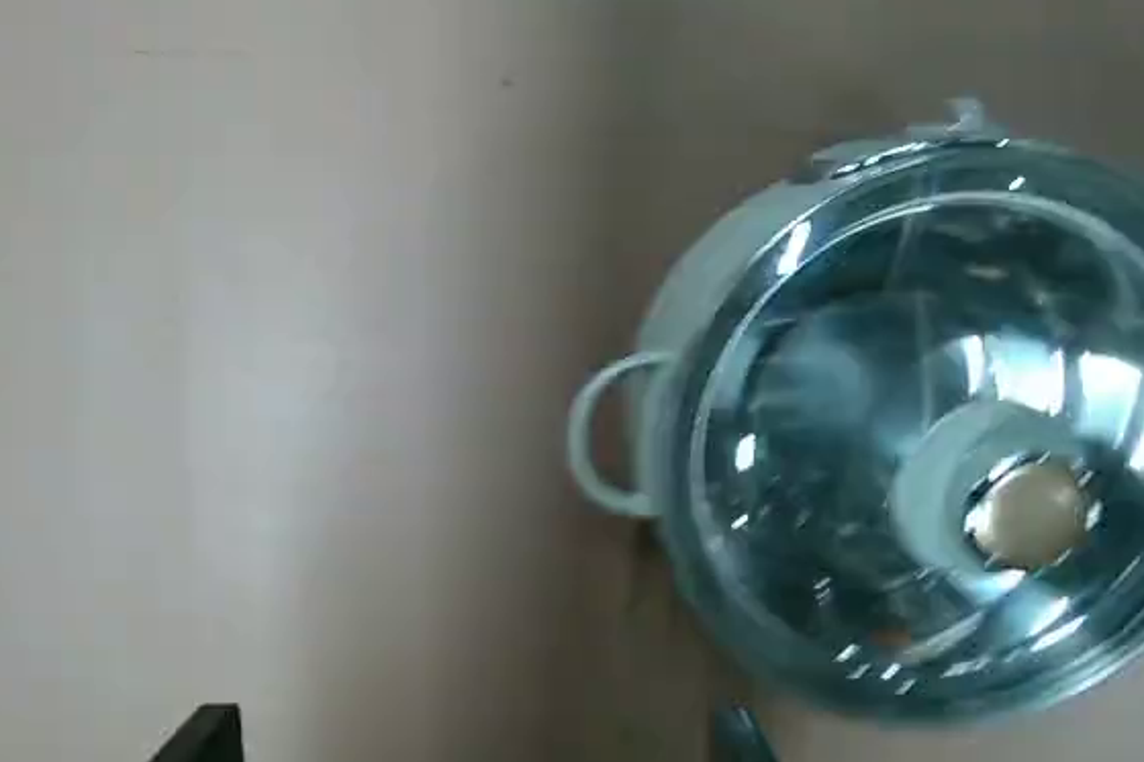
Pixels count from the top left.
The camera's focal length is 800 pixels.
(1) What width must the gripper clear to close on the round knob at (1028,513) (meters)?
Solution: approx. 0.036m
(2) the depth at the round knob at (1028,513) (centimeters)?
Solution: approx. 25.4cm
